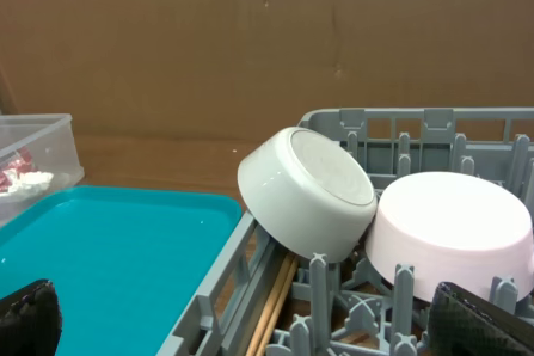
> 4.3cm: is the bowl located at (306, 186) wider than that? Write 1 for yes and 0 for no.
1
